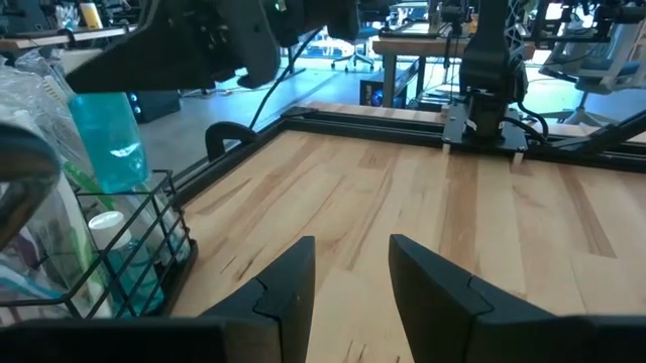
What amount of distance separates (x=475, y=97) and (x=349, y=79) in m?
3.891

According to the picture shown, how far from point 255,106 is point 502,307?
351.1 centimetres

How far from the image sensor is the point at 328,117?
670 millimetres

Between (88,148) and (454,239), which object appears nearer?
(88,148)

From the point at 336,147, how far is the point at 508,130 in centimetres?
28.6

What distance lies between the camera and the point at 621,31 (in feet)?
6.786

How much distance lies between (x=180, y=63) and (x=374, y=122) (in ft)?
1.568

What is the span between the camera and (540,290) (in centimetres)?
29.2

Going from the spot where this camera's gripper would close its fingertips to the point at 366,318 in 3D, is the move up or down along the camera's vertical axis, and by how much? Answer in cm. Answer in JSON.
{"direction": "down", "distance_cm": 9.3}

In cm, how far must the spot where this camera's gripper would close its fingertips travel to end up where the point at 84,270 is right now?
18.5

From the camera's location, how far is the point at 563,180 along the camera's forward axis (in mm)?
454

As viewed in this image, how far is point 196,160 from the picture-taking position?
7.731 ft

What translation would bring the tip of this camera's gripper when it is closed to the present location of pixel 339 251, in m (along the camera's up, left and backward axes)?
(-0.052, -0.005, -0.238)

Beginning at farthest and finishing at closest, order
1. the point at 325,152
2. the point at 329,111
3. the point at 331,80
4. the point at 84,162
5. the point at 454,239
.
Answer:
the point at 331,80 → the point at 329,111 → the point at 325,152 → the point at 454,239 → the point at 84,162

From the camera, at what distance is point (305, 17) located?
240mm

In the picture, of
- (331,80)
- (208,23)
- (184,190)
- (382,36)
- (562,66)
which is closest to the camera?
(208,23)

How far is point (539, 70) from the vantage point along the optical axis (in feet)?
8.240

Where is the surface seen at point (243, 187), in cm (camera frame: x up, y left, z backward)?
(-0.3, 11.6, -46.8)

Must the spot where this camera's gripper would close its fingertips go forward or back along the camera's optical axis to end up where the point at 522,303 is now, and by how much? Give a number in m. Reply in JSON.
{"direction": "back", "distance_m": 0.047}

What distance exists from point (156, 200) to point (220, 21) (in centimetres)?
16.8

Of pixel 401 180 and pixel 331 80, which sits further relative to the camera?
pixel 331 80

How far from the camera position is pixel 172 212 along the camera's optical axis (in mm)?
311

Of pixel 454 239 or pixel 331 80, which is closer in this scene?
pixel 454 239

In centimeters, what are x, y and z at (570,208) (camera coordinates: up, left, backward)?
(-2.9, -30.2, -39.7)

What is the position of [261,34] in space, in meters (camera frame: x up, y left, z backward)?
(0.075, 0.032, -0.163)

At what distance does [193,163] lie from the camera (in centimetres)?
231.1

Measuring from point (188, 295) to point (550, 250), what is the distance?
1.195ft
